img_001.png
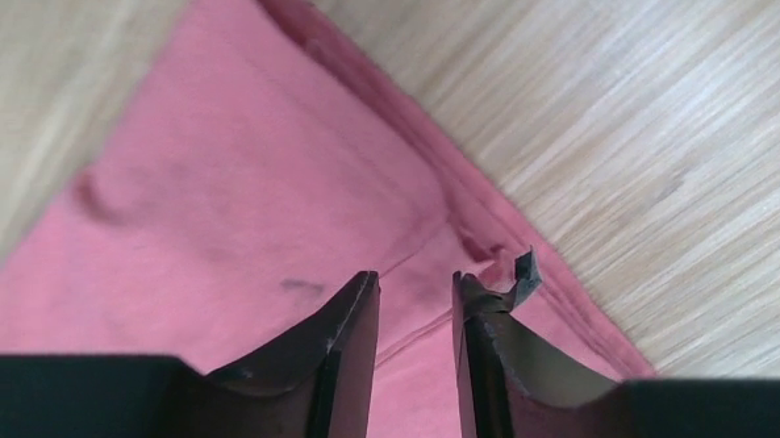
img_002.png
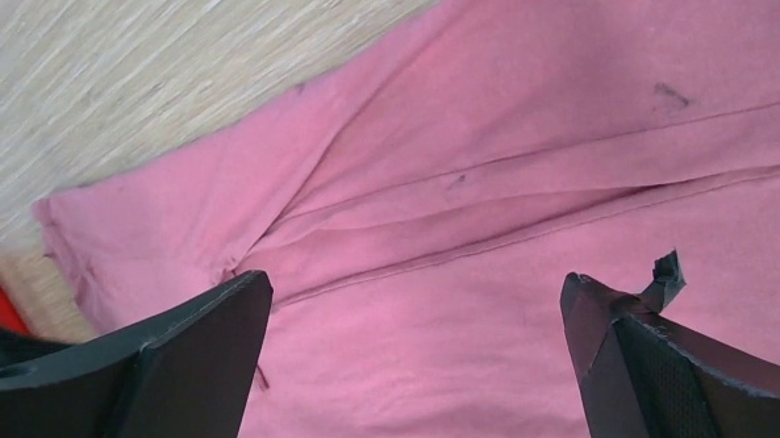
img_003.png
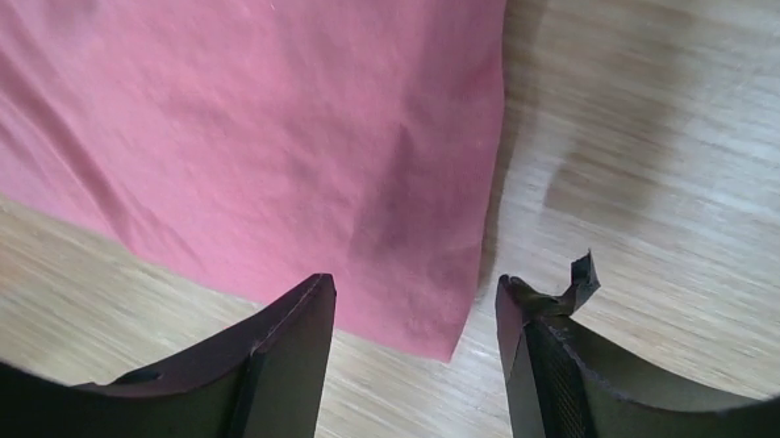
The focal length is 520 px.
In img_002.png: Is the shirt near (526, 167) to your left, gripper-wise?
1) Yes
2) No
2) No
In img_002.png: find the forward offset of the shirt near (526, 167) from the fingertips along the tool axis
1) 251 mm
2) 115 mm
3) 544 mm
2) 115 mm
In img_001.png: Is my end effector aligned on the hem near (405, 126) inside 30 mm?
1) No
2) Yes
2) Yes
